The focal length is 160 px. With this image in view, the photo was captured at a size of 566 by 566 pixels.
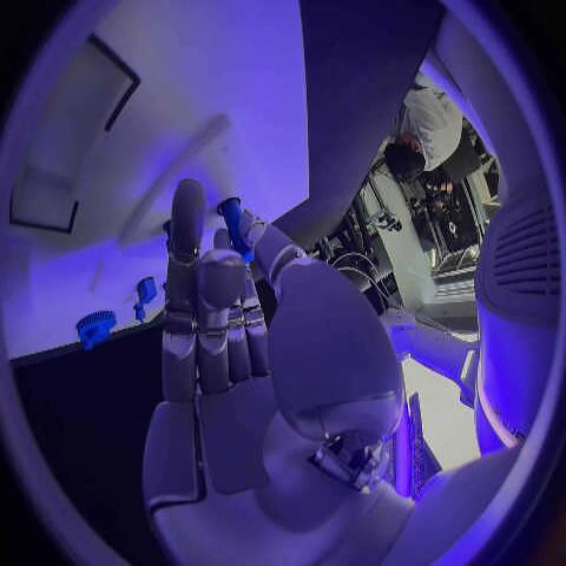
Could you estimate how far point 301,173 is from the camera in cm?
15.5

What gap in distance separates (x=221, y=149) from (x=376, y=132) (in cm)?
18.1

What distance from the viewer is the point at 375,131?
0.438ft

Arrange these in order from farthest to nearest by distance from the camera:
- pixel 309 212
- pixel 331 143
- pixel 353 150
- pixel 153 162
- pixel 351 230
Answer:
pixel 351 230, pixel 309 212, pixel 353 150, pixel 331 143, pixel 153 162

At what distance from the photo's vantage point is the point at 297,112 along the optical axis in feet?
0.276

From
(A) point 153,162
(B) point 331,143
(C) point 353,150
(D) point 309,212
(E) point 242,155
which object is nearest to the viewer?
(A) point 153,162

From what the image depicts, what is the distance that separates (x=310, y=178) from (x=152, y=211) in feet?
0.547

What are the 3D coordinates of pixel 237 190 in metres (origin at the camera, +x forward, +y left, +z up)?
(0.123, 0.036, 0.063)

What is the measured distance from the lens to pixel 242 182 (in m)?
0.119

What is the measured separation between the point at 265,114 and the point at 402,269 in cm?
307.5

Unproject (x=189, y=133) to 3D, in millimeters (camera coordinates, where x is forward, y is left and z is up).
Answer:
(60, 47, 62)

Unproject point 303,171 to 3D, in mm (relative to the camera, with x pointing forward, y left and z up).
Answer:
(153, -26, 95)

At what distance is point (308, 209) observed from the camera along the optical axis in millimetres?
258

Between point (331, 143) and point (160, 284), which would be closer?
point (331, 143)

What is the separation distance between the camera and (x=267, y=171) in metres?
0.124

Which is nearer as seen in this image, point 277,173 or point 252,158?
point 252,158

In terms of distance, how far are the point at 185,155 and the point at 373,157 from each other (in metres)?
0.255

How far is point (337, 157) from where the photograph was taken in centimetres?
15.7

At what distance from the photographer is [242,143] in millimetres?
86

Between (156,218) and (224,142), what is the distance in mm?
64

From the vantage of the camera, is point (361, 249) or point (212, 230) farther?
point (361, 249)

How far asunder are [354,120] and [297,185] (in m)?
0.086

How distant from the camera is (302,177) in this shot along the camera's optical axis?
16.3 cm
